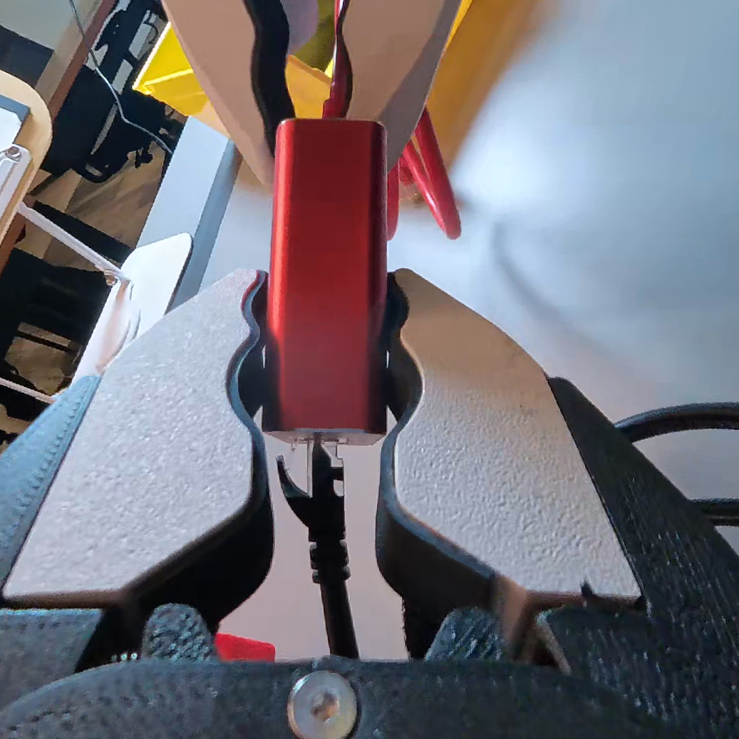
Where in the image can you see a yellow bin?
(176, 77)

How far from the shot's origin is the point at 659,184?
22.7 cm

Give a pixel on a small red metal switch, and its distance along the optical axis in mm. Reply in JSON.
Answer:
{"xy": [328, 262], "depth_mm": 108}

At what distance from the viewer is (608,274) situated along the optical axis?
22.9 centimetres

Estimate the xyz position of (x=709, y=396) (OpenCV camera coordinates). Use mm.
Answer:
(107, 7, 193)

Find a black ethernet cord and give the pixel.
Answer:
(328, 544)

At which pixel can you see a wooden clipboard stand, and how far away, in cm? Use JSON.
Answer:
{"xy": [17, 91], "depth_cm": 45.2}

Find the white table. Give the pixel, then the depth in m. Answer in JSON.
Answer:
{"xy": [717, 151], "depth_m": 0.217}

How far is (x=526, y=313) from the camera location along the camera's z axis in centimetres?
24.9

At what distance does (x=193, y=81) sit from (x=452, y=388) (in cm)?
39.9

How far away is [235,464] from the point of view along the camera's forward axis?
0.258 feet

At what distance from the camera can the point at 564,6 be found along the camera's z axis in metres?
0.299

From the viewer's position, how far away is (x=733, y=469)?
182mm

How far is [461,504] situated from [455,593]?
0.034 feet

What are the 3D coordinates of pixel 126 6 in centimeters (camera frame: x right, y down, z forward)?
(-94.0, -141.1, 202.9)

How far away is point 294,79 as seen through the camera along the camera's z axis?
31.4 centimetres

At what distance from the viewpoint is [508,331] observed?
252mm
